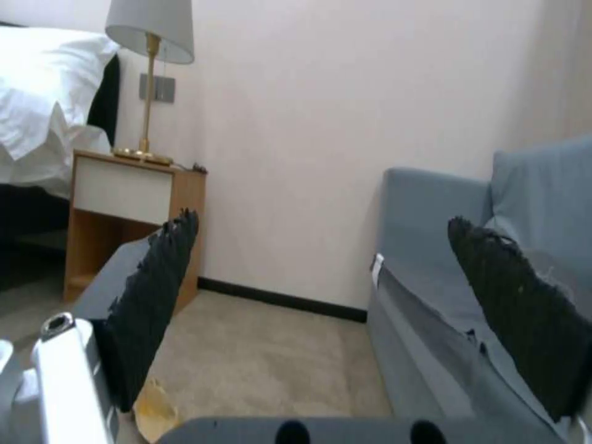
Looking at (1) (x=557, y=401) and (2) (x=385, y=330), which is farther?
(2) (x=385, y=330)

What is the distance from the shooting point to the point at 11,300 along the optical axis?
3.580ft

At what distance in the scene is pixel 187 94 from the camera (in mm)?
1501

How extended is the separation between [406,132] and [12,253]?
199.2 centimetres

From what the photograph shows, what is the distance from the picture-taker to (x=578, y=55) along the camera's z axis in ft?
4.433

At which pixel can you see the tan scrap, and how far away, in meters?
(154, 411), 0.692 meters

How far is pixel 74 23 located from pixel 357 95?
56.85 inches

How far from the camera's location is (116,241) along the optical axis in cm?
141.4

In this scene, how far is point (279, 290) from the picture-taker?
1511mm

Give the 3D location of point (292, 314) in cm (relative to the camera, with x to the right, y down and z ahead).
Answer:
(-2.1, 33.1, 145.2)

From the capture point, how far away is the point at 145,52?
1295mm

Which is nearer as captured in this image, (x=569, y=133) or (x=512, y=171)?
(x=512, y=171)

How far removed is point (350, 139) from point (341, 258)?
0.436m

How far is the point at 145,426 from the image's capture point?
26.18 inches

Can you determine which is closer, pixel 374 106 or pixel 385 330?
pixel 385 330

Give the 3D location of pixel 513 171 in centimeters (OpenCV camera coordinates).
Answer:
(84.0, -15.0, 116.2)

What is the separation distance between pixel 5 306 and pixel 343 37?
1.575 m

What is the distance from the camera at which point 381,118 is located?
57.07 inches
